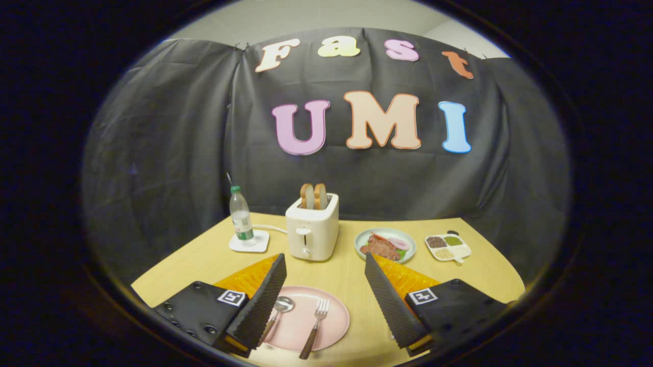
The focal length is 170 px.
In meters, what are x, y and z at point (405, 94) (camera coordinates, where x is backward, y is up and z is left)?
(-0.590, 0.509, -0.349)

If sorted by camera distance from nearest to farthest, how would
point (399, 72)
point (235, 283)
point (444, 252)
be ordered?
point (235, 283)
point (444, 252)
point (399, 72)

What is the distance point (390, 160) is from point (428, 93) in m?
0.450

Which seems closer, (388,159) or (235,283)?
(235,283)

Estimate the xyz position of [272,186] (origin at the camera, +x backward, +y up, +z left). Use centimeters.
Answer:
(-83.5, 1.9, 29.9)

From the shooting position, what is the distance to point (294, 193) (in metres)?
0.826

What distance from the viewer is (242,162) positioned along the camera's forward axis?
2.700ft

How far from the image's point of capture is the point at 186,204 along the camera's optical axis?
0.670 meters

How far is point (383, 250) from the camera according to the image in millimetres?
428

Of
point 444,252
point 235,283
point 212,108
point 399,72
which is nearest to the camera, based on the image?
point 235,283

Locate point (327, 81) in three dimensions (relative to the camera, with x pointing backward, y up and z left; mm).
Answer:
(-639, 594, 12)

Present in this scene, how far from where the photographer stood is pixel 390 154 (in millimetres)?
690

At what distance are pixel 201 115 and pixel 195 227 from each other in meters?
0.745

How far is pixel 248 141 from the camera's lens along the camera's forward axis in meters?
0.789

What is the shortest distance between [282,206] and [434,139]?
0.843m

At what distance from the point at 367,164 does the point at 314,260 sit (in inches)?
20.05

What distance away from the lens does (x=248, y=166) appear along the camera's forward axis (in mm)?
830

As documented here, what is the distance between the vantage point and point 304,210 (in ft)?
1.414

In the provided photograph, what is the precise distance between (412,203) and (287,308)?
0.708m

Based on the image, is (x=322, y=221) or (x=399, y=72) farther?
(x=399, y=72)

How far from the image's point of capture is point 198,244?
0.441 m

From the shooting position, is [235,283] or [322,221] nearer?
[235,283]

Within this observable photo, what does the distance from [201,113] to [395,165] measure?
1.098 m
